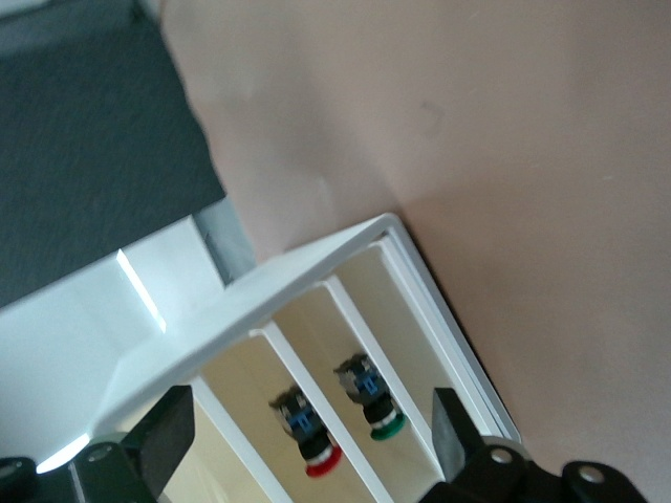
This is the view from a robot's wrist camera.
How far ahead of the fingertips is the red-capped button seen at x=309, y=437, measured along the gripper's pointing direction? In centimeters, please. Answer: 19.3
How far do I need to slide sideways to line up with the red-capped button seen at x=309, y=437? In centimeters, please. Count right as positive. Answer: -1.6
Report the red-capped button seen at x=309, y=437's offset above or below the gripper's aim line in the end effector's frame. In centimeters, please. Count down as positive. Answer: 12.0
